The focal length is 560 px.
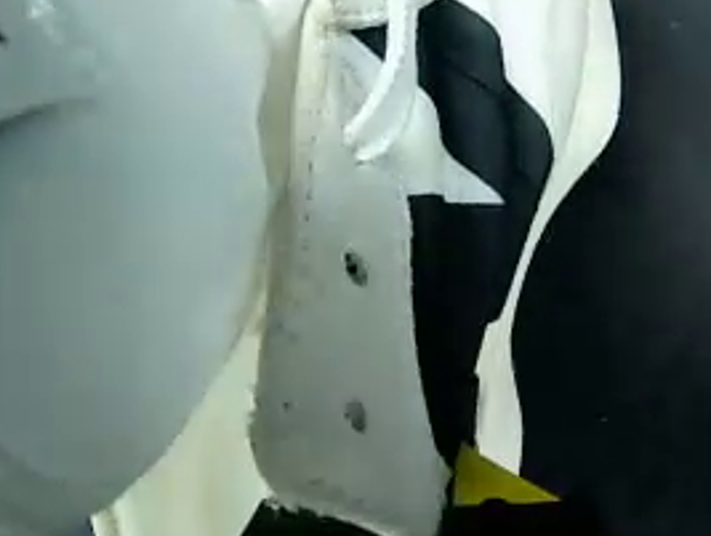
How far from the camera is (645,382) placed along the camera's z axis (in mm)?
183

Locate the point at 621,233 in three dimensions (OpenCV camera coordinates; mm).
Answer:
(95, -12, 185)

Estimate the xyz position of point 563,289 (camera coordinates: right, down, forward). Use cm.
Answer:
(7.5, 0.8, 19.3)

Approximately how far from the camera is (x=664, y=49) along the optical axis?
17.6cm

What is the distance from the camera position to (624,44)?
0.596ft

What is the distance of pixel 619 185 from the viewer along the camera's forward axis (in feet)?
0.606

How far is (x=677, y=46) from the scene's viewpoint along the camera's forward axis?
0.572 feet

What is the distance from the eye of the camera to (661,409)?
0.181 meters

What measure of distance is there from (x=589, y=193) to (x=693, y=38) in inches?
2.99

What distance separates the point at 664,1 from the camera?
17.5 cm

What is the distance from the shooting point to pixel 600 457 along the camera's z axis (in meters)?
0.189

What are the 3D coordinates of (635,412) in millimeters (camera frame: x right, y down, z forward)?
(102, 55, 184)

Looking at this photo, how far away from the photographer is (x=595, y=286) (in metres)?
0.189
